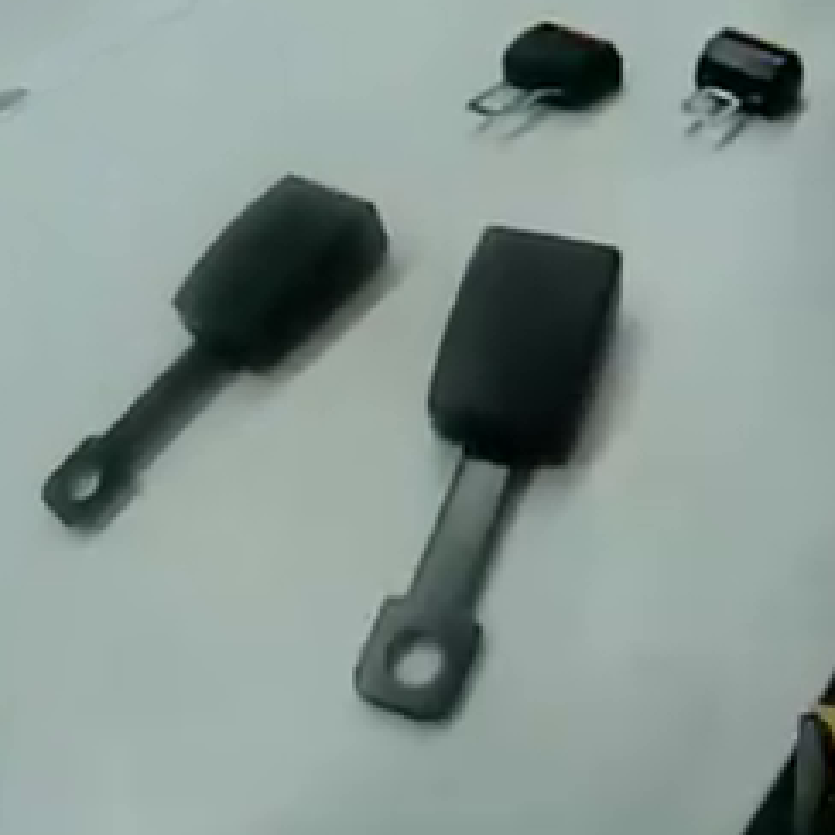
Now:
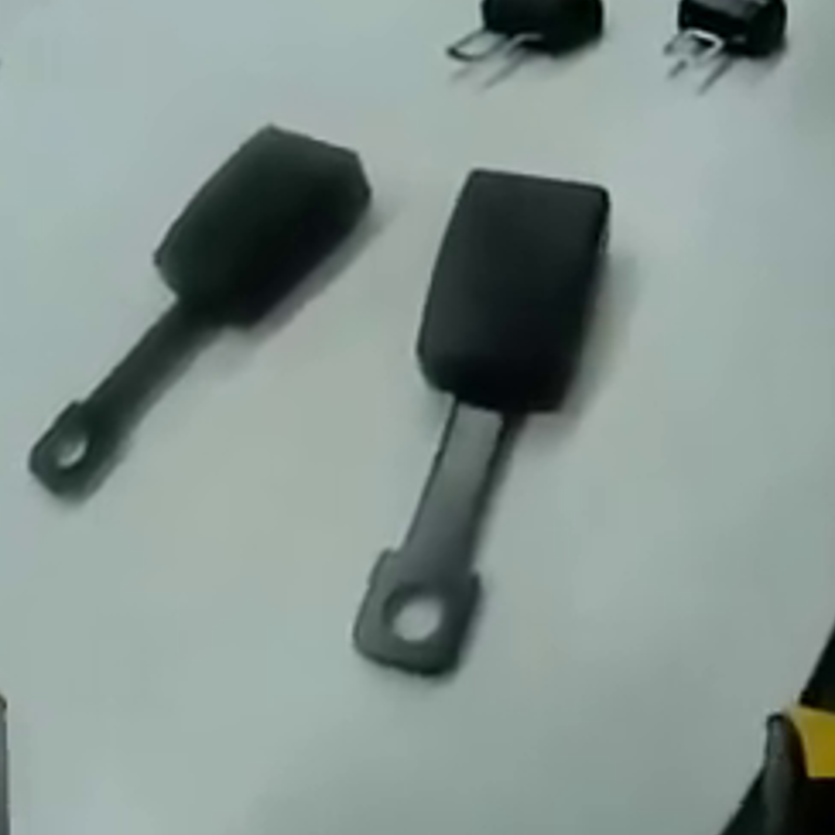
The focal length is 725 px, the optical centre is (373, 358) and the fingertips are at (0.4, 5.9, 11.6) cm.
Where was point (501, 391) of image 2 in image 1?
[509, 446]
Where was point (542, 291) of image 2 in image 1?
[553, 349]
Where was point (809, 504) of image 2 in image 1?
[809, 559]
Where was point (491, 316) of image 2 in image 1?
[501, 373]
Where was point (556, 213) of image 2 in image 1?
[568, 273]
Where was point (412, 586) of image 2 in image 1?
[414, 633]
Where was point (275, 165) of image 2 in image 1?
[295, 216]
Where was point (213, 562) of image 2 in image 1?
[220, 601]
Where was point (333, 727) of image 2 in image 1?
[330, 766]
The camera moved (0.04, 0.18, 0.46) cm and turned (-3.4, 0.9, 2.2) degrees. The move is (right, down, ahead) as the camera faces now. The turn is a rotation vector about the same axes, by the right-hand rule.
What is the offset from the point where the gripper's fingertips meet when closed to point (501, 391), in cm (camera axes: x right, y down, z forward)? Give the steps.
Same point in image 1: (509, 446)
Lens distortion: small
Without the rotation = (509, 446) rotated by (3.4, -0.9, -2.2) degrees = (499, 397)
Parallax in y = 397 - 391 = 6 px, too small to triangulate
Depth ≈ 20.5 cm
Right of the camera = (x - centre x) * depth / focal length = (501 - 373) * 20.5 / 725 = 3.6 cm
Down from the camera = (y - centre y) * depth / focal length = (391 - 358) * 20.5 / 725 = 0.9 cm
From the fingertips = (right, down, depth) - fingertips = (3.6, 0.9, 20.5) - (0.4, 5.9, 11.6) = (3.2, -5.0, 8.9) cm
Between the fingers? no
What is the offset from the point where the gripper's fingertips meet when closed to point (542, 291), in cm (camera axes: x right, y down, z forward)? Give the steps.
Same point in image 1: (553, 349)
Lens distortion: small
Without the rotation = (553, 349) rotated by (3.4, -0.9, -2.2) degrees = (540, 299)
Parallax in y = 299 - 291 = 8 px, too small to triangulate
Depth ≈ 20.8 cm
Right of the camera ≈ 5.0 cm
Down from the camera ≈ -2.0 cm
From the fingertips = (right, down, depth) - fingertips = (5.0, -2.0, 20.8) - (0.4, 5.9, 11.6) = (4.6, -7.9, 9.2) cm
Between the fingers? no
